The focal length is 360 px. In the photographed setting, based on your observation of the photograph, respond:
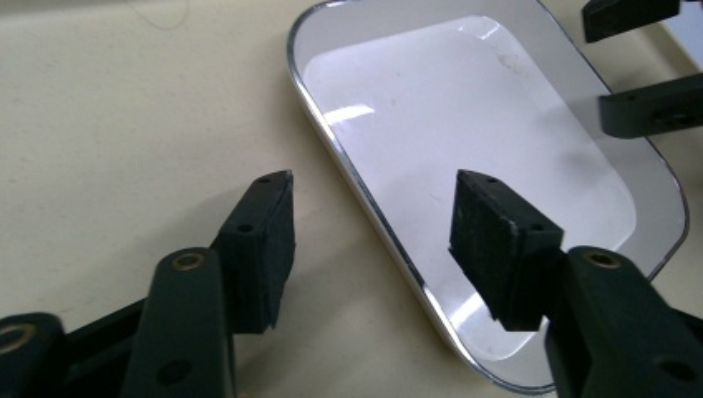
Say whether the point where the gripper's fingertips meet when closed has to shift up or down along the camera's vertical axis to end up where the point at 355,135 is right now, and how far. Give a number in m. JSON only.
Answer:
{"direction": "up", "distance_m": 0.027}

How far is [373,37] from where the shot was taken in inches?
6.34

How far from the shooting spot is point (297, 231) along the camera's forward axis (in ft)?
0.383

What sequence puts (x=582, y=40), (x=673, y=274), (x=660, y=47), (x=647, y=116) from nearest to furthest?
(x=647, y=116)
(x=673, y=274)
(x=582, y=40)
(x=660, y=47)

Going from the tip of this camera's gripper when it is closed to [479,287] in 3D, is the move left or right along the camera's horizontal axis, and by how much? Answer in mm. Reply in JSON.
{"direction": "right", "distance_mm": 21}

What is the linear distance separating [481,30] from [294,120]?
0.124 m

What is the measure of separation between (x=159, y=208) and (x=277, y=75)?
0.213 feet

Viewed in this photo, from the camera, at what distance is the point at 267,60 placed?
13.7 centimetres

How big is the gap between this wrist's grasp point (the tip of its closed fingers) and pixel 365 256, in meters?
0.021

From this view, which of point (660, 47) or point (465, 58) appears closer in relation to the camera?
point (465, 58)

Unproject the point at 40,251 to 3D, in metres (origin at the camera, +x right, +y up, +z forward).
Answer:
(-0.080, -0.013, 0.092)

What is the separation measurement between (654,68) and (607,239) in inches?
6.25

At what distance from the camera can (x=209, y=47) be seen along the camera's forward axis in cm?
13.1

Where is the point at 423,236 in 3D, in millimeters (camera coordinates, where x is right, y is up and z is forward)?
(26, -14, 132)

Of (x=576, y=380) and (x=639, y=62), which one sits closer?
(x=576, y=380)

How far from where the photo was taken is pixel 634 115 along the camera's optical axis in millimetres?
148

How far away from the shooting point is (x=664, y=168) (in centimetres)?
18.2

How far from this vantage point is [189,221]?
0.350 ft

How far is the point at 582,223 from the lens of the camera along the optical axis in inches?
6.47

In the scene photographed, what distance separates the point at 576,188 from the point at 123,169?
0.613ft

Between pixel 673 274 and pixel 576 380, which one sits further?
pixel 673 274

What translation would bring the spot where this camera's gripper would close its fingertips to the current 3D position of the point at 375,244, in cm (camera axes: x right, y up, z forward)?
(-0.2, -1.4, 1.3)

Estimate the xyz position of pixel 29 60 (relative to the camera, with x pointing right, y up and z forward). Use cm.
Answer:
(-9.7, 4.2, 10.8)

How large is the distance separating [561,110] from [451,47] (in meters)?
0.069

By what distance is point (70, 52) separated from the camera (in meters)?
0.113

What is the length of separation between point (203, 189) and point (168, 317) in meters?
0.063

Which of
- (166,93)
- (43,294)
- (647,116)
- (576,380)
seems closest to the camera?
(576,380)
